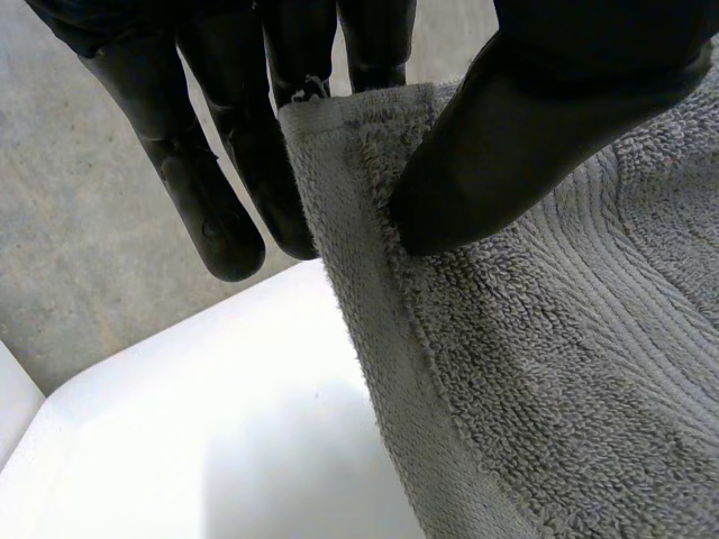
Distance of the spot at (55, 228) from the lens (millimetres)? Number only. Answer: 473
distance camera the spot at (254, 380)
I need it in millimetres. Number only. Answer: 339
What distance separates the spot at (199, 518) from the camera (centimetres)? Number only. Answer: 22.5
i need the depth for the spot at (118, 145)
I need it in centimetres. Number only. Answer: 47.7
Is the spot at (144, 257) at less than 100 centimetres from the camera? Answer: Yes.
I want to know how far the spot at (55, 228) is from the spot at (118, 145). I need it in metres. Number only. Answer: 0.113
